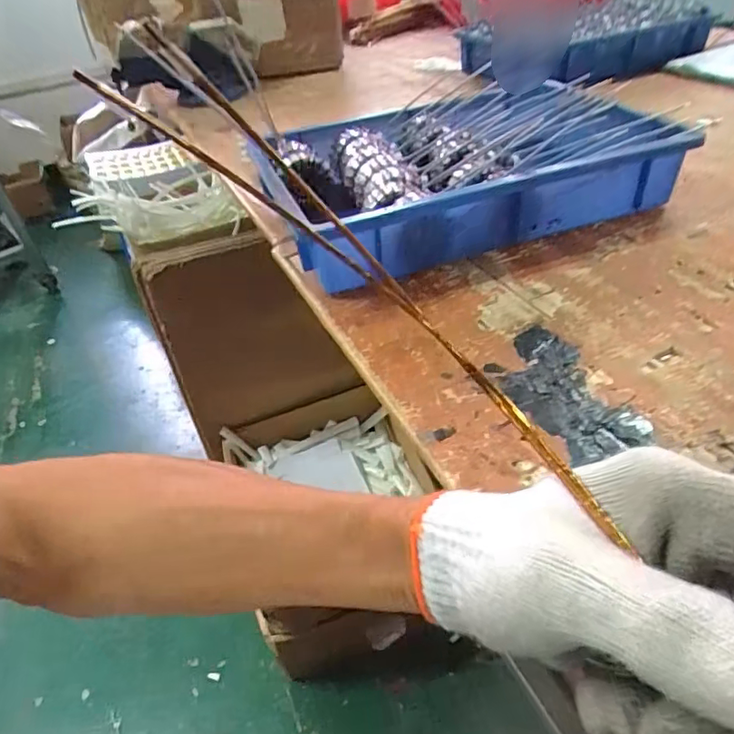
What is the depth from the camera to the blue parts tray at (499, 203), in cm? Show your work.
Edges: (295, 231), (689, 150)
Real size parallel to the image plane ≈ 45.9 cm
Size in pixels = √((689 − 295)² + (231 − 150)²) = 402 px
Focal length ≈ 550 px
Depth = focal length × real size ÷ size in pixels = 550 × 45.9 ÷ 402 = 62.8 cm
